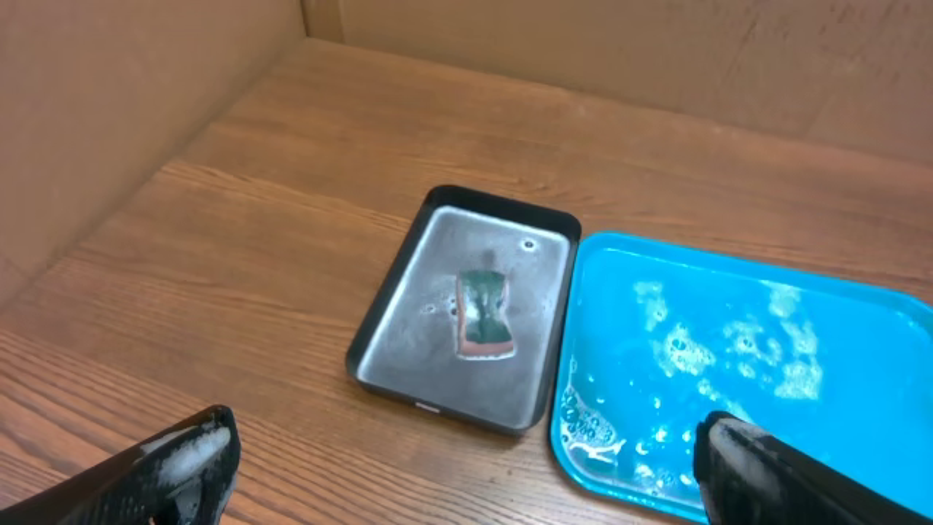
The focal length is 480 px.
Along the gripper's forward direction, how far do the fingertips have left to the sponge at <486, 309>? Answer: Approximately 0.36 m.
Sideways adjustment for the sponge at <486, 309>? Answer: 0.02 m to the right.
